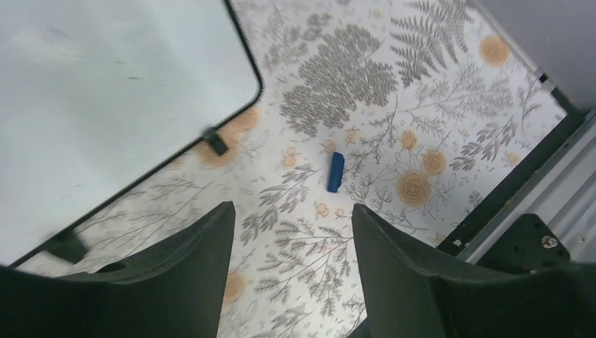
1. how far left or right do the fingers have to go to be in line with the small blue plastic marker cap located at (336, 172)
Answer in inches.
From here, 1.6 in to the right.
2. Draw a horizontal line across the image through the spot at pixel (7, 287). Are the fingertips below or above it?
In the image, the fingertips are above the spot at pixel (7, 287).
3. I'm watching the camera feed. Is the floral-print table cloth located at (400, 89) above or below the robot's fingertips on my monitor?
The floral-print table cloth located at (400, 89) appears above the robot's fingertips in the image.
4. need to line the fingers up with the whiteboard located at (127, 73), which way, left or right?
Left, as far as I can tell.
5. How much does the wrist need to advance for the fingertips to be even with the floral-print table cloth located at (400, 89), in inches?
It's 8.7 in.
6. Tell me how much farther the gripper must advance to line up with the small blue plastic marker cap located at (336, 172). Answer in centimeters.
Roughly 12.4 cm ahead of the tips.
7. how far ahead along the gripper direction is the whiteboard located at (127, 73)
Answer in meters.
The whiteboard located at (127, 73): 0.110 m.
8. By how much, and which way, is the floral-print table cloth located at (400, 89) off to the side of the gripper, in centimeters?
That's 12.1 cm to the right.
